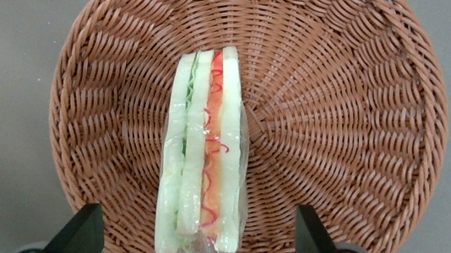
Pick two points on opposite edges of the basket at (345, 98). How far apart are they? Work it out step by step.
True size ≈ 28.9 cm
Edges: (60, 179), (431, 46)
Size in pixels = sqrt((431 - 60)^2 + (179 - 46)^2) = 394 px
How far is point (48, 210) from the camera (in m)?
0.322
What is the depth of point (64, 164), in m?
0.253
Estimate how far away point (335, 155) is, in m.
0.276
